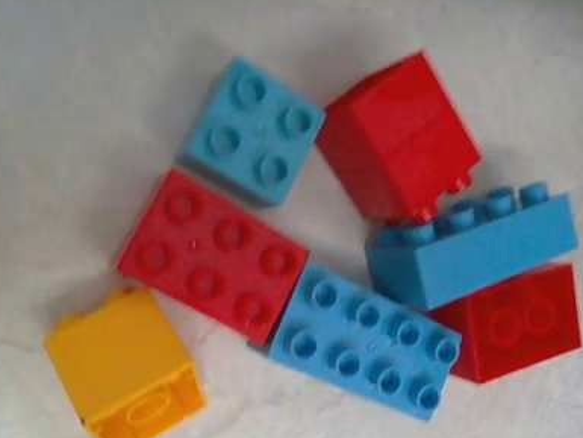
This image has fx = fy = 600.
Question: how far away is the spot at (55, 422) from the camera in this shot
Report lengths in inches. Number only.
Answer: 6.6

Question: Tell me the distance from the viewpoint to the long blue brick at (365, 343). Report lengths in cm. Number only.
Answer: 18.4

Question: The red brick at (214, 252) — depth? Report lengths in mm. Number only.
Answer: 167

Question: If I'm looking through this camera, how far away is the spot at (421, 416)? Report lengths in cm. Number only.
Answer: 19.1

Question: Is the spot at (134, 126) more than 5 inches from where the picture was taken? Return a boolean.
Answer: True

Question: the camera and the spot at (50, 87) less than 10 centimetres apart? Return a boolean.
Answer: False

